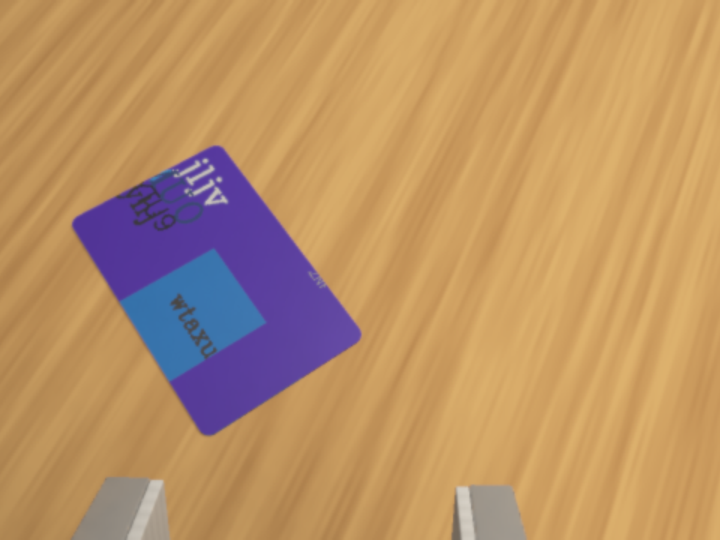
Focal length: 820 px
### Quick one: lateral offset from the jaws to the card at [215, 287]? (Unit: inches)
Left: 1.6 inches

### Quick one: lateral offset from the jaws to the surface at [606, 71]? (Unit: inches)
Right: 3.5 inches

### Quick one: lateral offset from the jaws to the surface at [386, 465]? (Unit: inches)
Right: 0.4 inches

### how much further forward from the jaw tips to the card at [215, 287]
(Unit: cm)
12.6 centimeters

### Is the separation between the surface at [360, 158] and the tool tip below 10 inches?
Yes

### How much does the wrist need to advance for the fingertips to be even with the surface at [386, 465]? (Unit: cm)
8.5 centimeters

